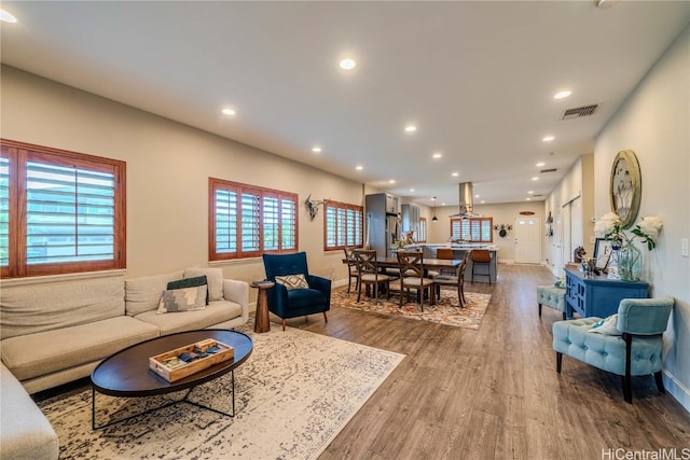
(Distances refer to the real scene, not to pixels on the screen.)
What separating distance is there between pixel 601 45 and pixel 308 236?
5.20 metres

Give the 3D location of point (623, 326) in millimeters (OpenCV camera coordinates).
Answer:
(2201, 766, 2238)

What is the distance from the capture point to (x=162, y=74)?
2752mm

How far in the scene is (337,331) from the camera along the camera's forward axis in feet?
12.9

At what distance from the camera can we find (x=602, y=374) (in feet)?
8.84

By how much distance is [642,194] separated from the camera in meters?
2.84

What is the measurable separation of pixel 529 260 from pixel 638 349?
11.4m

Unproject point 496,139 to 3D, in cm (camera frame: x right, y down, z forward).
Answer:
(245, -146, 457)

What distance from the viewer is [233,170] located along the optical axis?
4.71 m

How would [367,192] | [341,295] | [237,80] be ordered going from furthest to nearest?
[367,192], [341,295], [237,80]

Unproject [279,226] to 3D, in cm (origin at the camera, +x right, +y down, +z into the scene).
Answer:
(-128, -6, 557)

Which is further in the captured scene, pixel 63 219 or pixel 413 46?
pixel 63 219

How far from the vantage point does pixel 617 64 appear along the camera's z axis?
2.59 metres

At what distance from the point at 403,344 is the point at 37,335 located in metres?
3.59

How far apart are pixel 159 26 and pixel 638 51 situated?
3.87 m

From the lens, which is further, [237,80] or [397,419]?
[237,80]

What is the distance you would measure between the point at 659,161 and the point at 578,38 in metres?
1.36

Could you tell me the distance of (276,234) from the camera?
5492mm

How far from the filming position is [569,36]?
2189 mm

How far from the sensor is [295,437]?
1892mm

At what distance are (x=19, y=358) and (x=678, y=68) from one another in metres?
5.54

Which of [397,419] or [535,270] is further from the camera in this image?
[535,270]

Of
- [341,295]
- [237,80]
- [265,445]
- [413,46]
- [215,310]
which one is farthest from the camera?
[341,295]
